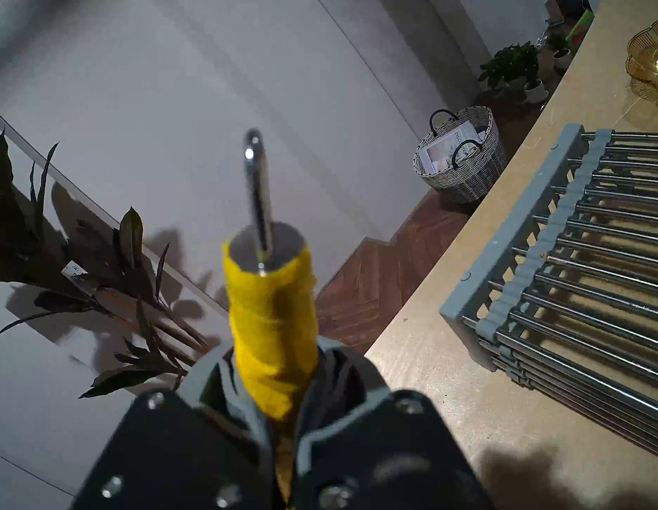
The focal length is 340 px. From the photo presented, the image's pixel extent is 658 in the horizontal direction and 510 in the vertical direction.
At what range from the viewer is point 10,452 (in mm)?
1234

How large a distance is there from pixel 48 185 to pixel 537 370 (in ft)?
4.620

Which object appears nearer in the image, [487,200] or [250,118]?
[487,200]

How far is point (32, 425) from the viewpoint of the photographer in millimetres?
1270

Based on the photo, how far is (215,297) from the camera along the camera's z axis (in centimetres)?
160.8

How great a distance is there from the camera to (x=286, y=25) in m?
1.320

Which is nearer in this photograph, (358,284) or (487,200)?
(487,200)

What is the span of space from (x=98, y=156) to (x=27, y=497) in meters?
1.624

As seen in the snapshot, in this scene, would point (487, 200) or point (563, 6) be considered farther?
point (563, 6)

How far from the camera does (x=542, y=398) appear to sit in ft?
0.830

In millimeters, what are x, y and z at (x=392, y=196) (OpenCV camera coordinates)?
(335, -298, 1773)

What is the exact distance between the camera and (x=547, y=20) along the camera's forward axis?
6.878 feet

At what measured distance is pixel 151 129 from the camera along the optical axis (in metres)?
1.315

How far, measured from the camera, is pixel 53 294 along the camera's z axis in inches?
38.98

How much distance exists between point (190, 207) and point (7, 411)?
1275mm

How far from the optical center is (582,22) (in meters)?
1.572

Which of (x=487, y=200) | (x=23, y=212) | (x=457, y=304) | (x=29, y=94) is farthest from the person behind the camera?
(x=29, y=94)

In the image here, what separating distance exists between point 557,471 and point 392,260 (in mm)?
1477

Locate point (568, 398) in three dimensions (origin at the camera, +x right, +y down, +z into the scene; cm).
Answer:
(15.9, 9.5, 21.4)

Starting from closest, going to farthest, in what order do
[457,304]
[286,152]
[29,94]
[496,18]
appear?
1. [457,304]
2. [29,94]
3. [286,152]
4. [496,18]

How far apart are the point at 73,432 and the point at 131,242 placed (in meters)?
1.045

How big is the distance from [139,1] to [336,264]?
5.105 ft

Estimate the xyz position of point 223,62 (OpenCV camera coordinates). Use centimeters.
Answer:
(-43.5, -81.4, 132.6)
